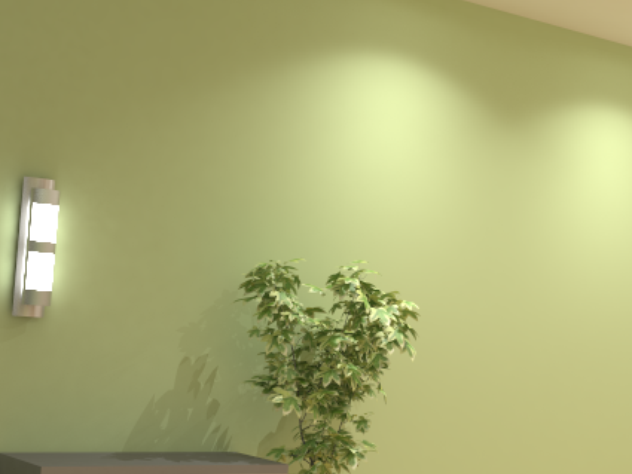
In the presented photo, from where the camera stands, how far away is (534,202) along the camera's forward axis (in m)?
7.22

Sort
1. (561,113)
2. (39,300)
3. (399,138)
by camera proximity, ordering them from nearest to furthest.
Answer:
(39,300) → (399,138) → (561,113)

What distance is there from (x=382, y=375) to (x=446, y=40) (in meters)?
1.90

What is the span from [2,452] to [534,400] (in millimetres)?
2981

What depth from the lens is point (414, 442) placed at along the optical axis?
22.1ft

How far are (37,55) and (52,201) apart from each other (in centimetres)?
63

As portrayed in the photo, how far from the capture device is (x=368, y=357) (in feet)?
19.7

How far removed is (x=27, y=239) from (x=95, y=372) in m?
0.67

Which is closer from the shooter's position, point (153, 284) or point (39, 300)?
point (39, 300)

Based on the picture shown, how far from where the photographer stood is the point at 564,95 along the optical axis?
7.35 meters

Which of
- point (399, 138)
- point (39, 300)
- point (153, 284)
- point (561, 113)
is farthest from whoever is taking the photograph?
point (561, 113)

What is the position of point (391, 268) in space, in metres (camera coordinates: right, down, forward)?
(0.39, 0.16, 6.69)

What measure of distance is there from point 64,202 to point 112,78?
0.59m

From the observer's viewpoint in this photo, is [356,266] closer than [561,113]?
Yes

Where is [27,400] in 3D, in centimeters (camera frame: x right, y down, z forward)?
(-120, 69, 565)

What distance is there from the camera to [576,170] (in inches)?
291

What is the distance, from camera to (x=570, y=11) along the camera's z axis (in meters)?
6.96

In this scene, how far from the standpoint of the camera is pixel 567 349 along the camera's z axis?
7.35 m

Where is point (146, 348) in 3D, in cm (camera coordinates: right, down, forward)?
(-75, 50, 594)

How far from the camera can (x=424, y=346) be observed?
6797 millimetres

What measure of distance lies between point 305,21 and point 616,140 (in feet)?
7.17

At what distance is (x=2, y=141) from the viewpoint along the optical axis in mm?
5608
